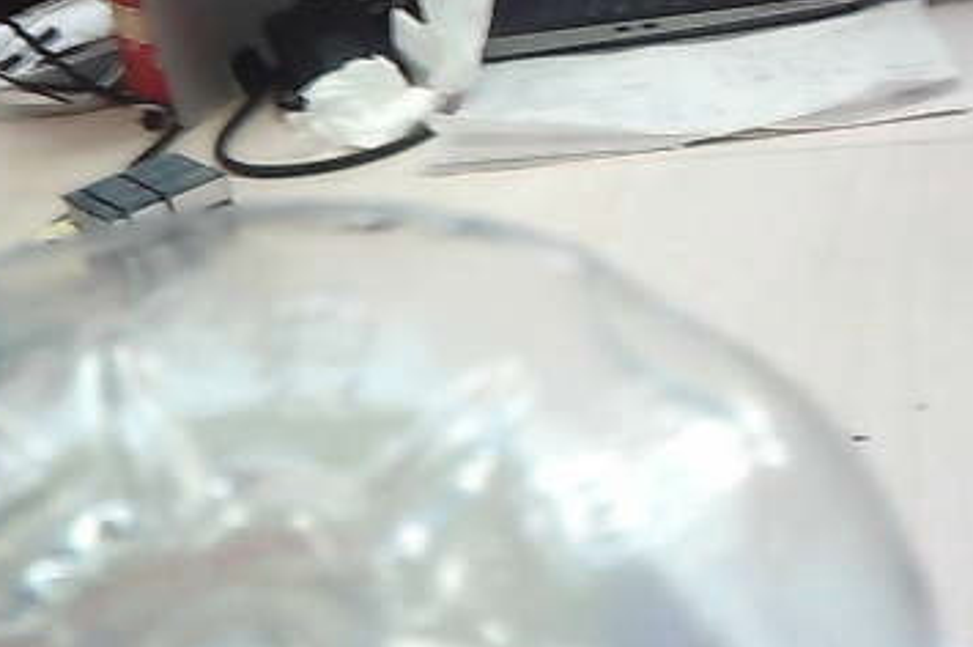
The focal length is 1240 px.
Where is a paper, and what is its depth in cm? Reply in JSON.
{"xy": [870, 67], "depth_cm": 63.2}
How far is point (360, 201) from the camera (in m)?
0.628
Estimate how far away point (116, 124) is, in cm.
86.4
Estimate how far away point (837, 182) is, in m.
0.533
